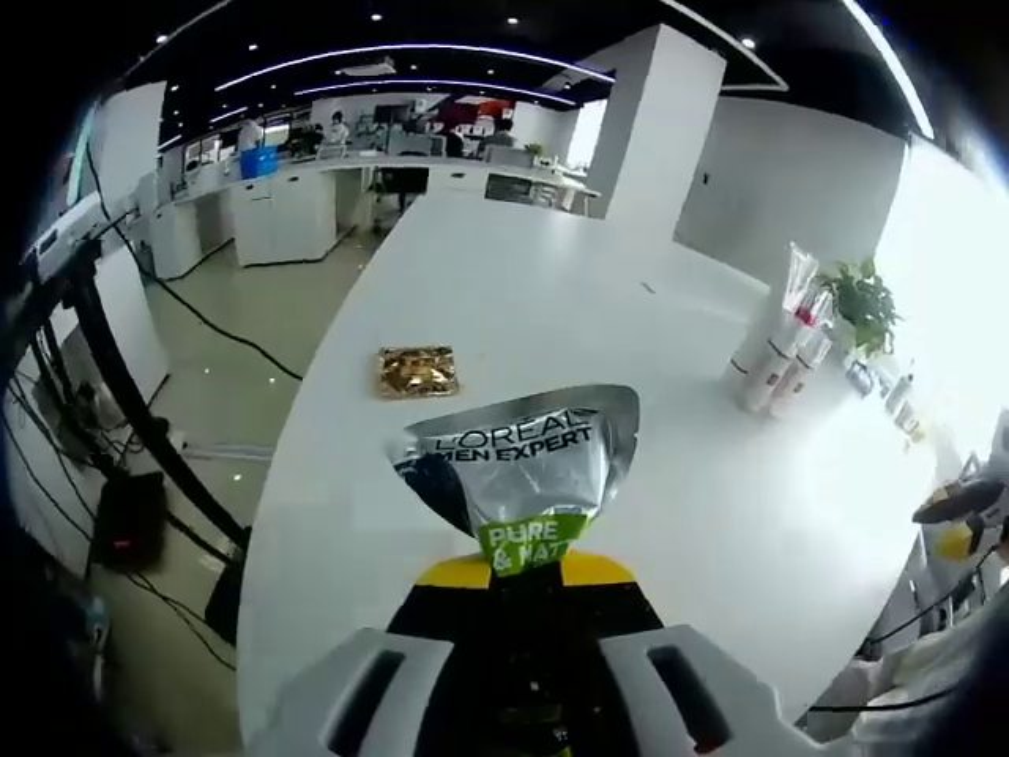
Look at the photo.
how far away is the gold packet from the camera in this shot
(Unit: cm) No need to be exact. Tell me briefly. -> Estimated at 24 centimeters.
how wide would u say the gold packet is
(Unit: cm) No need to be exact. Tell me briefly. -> Something like 6 centimeters.
